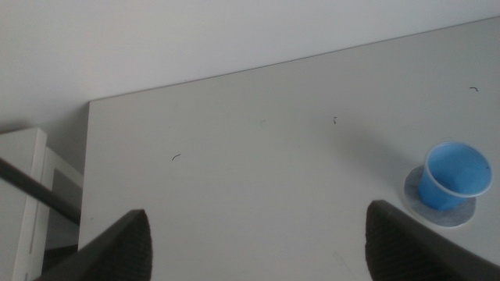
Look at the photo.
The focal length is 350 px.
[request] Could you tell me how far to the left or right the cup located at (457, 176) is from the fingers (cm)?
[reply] Around 25.2 cm to the right.
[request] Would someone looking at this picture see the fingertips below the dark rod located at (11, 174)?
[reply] Yes.
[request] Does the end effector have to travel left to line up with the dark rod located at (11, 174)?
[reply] yes
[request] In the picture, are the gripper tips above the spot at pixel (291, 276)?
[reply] Yes.
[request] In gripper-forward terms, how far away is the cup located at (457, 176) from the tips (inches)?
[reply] I'd say 11.5 in.
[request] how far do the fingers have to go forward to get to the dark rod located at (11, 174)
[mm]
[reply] About 288 mm along the axis.
